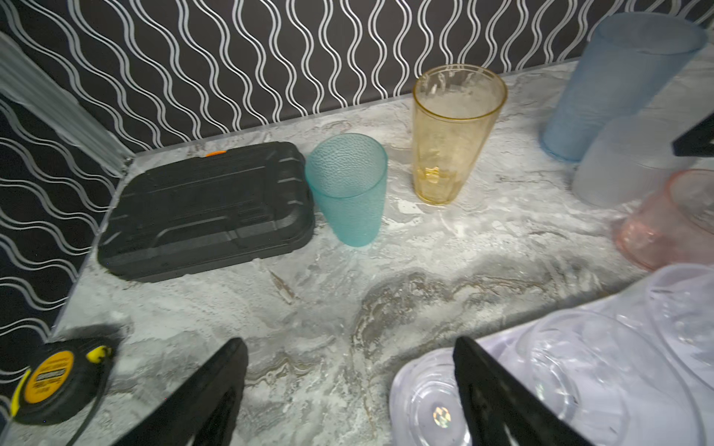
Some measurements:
What's the distance to the spot at (x=620, y=242) from the camera position? The distance from the camera to the spot at (x=620, y=242) is 27.0 cm.
Checking: how far is the spot at (x=583, y=355) from my camera right now? The distance between the lens and the spot at (x=583, y=355) is 19.5 cm.
Q: distance between the spot at (x=74, y=330) and the spot at (x=332, y=273)? The direct distance between the spot at (x=74, y=330) and the spot at (x=332, y=273) works out to 32.0 cm.
